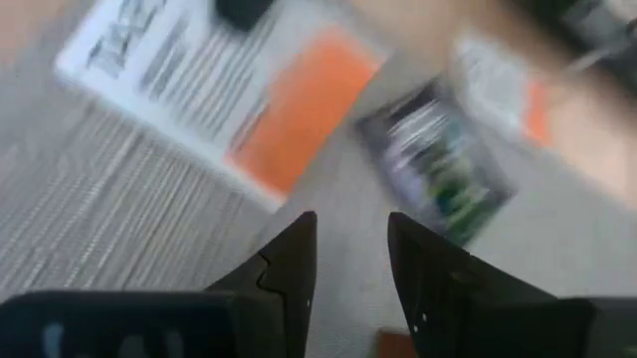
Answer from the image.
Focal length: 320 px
Depth estimate for pixel (318,98), please. (in mm)
139 mm
Give a pixel on a white-and-orange sachet, and its distance along the optical axis in mm.
(214,89), 118 mm
which is deeper pixel (451,175) or pixel (90,122)
pixel (451,175)
